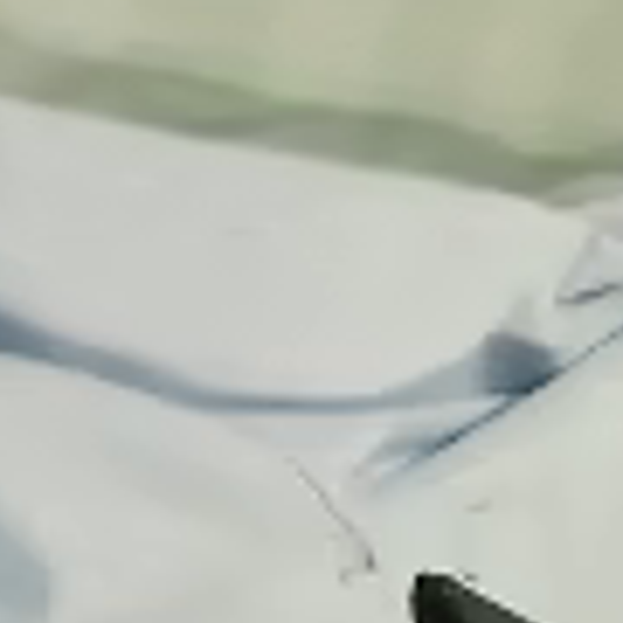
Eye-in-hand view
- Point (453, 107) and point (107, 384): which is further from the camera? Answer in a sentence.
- I'd go with point (453, 107).
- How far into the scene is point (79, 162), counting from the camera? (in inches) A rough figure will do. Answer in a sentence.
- That's 11 inches.
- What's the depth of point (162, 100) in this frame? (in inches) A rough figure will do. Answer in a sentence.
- That's 11 inches.
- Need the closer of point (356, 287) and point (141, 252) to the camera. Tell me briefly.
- Looks like point (141, 252).
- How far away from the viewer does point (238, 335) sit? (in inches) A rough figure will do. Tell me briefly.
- Looks like 13 inches.
